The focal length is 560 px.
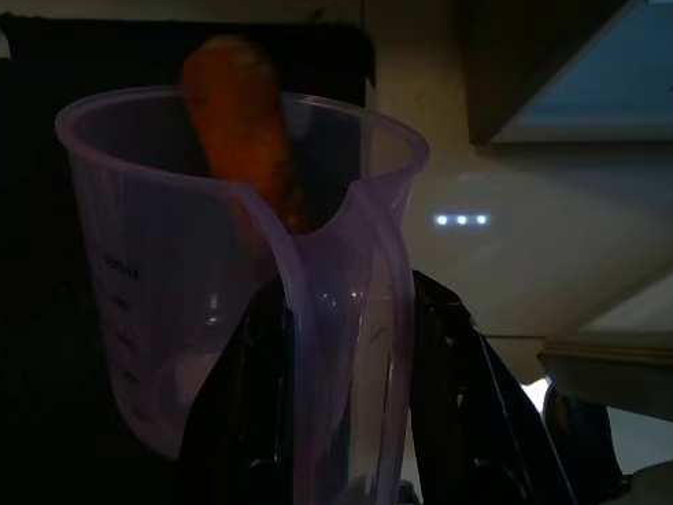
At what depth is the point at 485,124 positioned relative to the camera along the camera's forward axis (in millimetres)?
620

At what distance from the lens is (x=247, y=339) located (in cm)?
8.2

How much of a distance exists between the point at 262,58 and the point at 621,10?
0.982ft

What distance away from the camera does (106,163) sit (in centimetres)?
14.1

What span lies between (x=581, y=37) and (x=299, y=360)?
0.387 m

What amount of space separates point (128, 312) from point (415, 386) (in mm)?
94

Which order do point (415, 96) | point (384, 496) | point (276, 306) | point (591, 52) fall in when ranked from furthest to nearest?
point (415, 96) > point (591, 52) > point (384, 496) > point (276, 306)

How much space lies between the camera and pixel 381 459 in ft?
0.378

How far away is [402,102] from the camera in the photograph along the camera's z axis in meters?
0.680

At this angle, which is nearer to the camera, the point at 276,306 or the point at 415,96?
the point at 276,306

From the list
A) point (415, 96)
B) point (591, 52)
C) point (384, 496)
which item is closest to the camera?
point (384, 496)

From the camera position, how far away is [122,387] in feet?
0.567

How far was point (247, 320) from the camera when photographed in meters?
0.087

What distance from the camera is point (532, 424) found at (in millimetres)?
73

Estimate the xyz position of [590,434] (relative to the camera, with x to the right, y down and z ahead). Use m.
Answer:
(0.264, 0.189, 0.594)

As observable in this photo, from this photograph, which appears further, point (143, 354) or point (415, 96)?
point (415, 96)

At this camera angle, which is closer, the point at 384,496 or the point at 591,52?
the point at 384,496

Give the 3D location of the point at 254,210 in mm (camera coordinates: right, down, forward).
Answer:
(-18, -9, 120)

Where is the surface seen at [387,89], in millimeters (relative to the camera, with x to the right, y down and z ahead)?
(62, -199, 680)

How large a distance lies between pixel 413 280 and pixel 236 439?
0.046 metres

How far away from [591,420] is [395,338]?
580mm

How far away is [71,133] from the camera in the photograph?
162 millimetres

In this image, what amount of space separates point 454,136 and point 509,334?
242 millimetres
